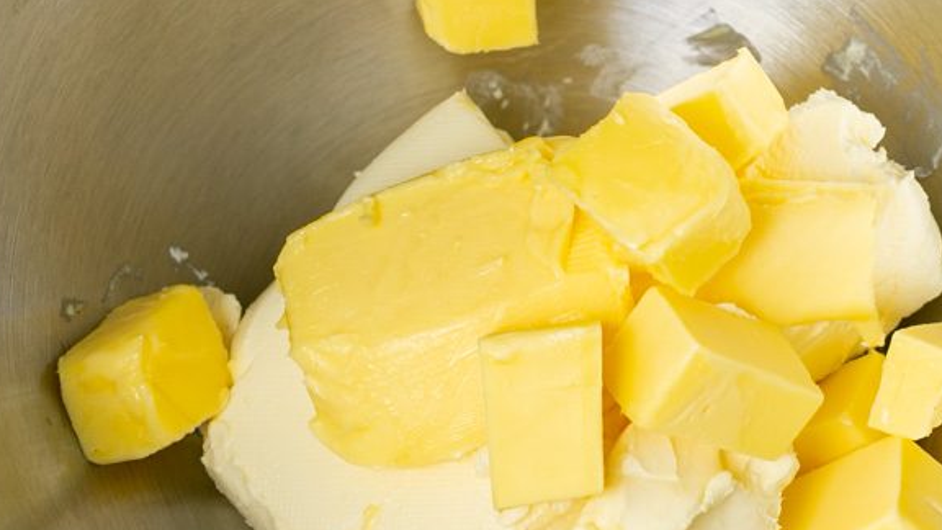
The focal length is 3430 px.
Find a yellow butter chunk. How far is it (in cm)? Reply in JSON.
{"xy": [432, 300], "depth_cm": 54.9}
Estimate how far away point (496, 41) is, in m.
0.606
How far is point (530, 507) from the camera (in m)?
0.547
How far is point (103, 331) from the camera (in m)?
0.563
